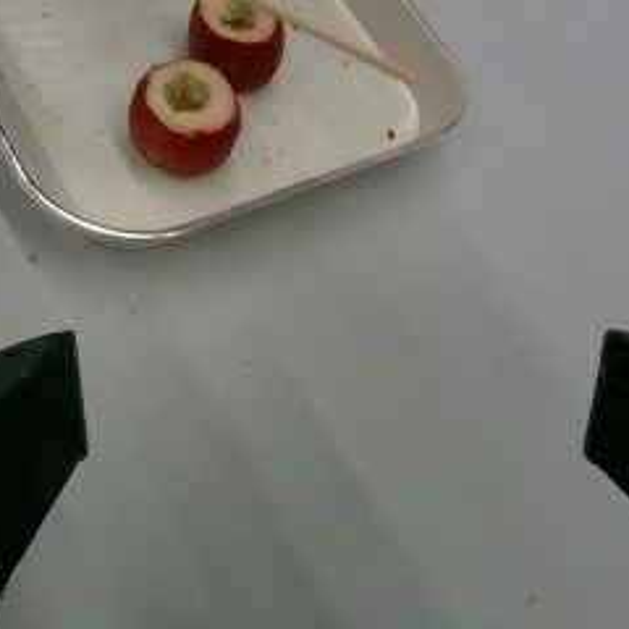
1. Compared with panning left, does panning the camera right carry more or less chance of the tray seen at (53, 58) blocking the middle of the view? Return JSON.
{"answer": "less"}
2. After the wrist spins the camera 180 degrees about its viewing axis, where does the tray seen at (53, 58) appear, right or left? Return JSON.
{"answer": "right"}
